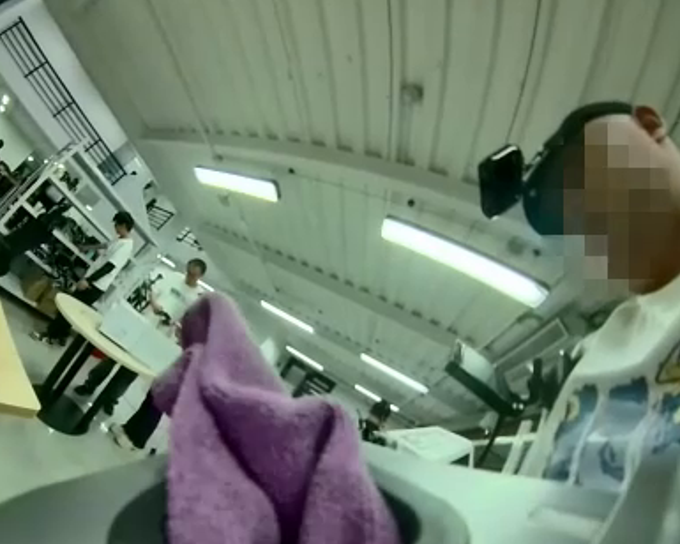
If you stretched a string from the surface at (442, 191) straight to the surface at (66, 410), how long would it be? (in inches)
My estimate is 112.8 inches.
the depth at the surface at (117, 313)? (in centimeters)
About 120.2 centimeters from the camera.
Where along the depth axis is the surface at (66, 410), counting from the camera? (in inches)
It's about 41.2 inches away.
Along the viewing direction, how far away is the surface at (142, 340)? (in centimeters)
129.5 centimeters from the camera.
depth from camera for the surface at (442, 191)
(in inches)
Close to 64.5 inches.
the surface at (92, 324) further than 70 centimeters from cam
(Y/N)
Y
